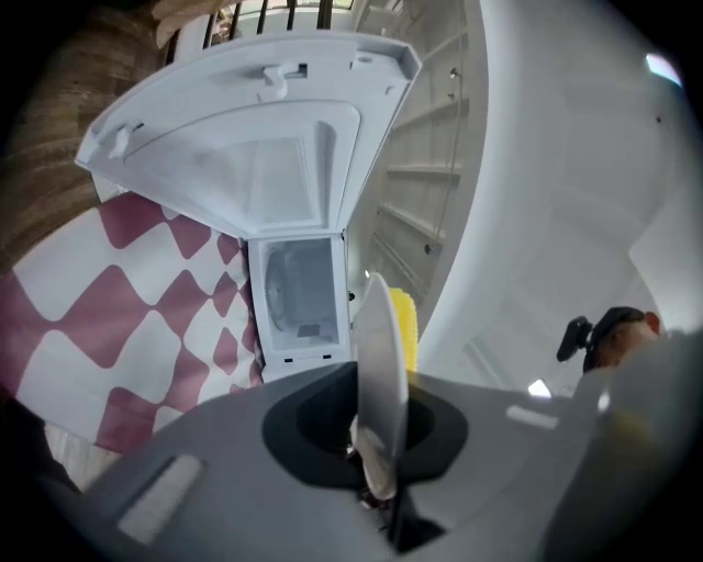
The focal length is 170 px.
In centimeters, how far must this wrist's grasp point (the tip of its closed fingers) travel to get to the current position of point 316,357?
35.1

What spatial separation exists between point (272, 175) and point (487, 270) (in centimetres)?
225.1

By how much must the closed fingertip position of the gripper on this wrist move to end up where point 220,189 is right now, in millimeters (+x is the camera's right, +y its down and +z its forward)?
(-162, -158, 35)

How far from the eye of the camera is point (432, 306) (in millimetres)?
1847

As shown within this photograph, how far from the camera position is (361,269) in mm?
6701

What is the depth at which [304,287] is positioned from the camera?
1.343 ft

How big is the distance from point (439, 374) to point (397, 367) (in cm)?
468.3

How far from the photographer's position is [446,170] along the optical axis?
2.636 m

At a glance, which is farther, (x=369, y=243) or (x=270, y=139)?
(x=369, y=243)

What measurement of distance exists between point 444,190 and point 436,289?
7.937 feet

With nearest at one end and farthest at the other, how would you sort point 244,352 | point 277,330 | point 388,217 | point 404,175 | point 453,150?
point 244,352, point 277,330, point 453,150, point 404,175, point 388,217

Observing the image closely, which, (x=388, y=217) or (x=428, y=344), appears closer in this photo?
(x=428, y=344)

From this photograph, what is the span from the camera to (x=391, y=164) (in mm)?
4381

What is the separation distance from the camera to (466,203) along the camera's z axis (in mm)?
1179

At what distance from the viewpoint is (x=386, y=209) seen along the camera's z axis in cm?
511.8

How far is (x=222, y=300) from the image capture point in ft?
0.873

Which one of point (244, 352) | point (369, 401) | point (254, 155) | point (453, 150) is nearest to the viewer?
point (369, 401)

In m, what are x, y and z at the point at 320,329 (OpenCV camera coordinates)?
(-0.088, 0.129, 0.415)

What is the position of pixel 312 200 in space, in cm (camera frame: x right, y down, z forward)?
(-6.0, -11.6, 22.2)

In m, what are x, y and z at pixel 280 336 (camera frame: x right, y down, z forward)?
(-0.190, 0.146, 0.395)

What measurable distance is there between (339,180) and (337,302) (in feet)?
0.967

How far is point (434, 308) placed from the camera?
181.6cm

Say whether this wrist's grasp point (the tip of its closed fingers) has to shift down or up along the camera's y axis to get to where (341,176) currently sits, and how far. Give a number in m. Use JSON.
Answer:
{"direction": "up", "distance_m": 0.167}

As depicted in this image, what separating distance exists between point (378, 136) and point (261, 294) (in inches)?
15.93

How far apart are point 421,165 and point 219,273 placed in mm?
4449

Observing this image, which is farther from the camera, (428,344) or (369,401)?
(428,344)

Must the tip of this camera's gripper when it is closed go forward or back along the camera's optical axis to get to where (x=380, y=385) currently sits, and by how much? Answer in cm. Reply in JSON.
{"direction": "back", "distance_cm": 2.6}
